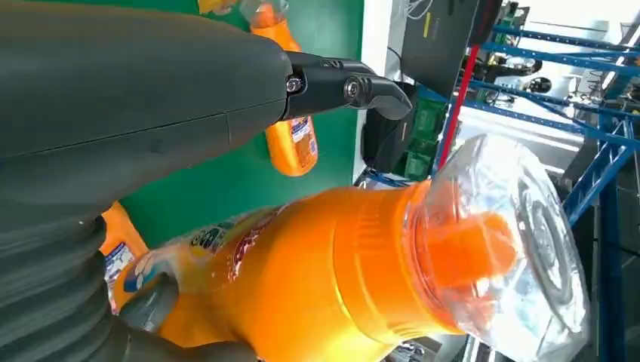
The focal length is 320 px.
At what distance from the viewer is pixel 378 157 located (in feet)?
3.407

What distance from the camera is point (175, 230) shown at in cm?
43.6

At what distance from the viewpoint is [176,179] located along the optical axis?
0.416 metres

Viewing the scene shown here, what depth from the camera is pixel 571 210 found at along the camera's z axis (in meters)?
2.847
